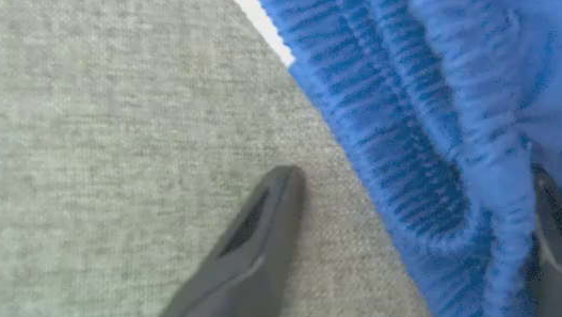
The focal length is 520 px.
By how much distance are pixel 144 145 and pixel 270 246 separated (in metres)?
0.03

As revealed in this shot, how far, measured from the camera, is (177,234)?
3.75 inches

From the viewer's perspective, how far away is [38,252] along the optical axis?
96mm

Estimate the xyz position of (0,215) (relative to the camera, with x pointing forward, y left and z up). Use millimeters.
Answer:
(98, 44, -9)

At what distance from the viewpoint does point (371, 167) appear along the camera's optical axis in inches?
3.60

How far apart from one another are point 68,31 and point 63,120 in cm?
1.8

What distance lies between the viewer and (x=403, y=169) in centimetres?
9.1

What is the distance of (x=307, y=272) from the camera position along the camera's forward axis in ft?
0.30

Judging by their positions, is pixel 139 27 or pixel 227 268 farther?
pixel 139 27

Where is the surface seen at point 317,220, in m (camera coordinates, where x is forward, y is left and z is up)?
(0.095, -0.006, -0.011)

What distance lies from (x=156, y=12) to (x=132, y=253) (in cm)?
4.5

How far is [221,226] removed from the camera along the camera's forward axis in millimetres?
95

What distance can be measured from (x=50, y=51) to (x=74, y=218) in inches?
1.24

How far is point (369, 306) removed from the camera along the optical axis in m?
0.09

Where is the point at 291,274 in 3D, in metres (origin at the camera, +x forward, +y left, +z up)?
(0.092, -0.002, -0.020)

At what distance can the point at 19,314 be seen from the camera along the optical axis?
0.09 meters

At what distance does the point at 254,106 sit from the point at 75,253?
37 mm

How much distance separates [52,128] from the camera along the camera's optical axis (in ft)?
0.33
